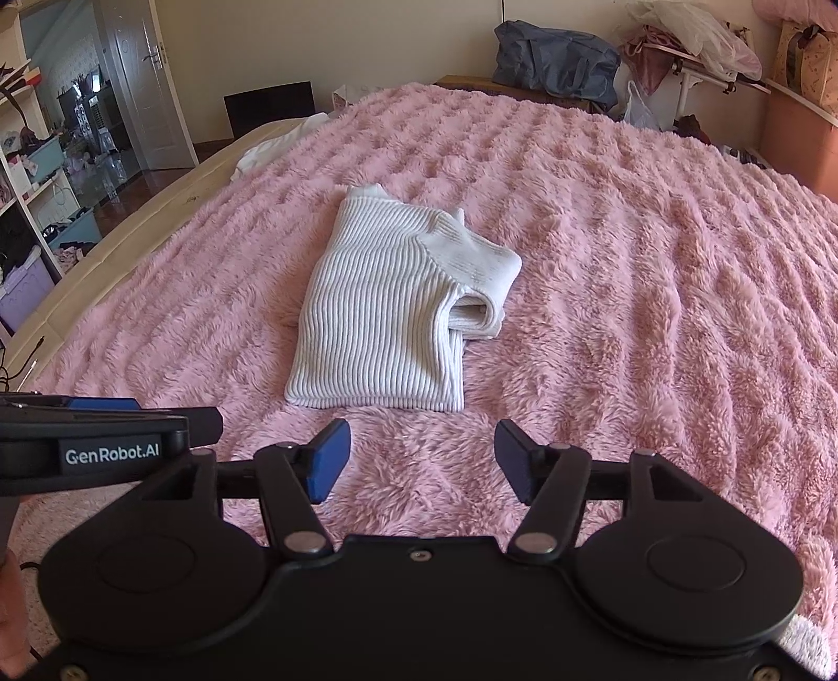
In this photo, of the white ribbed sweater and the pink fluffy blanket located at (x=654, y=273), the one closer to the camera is the white ribbed sweater.
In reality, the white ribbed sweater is 17.6 cm wide.
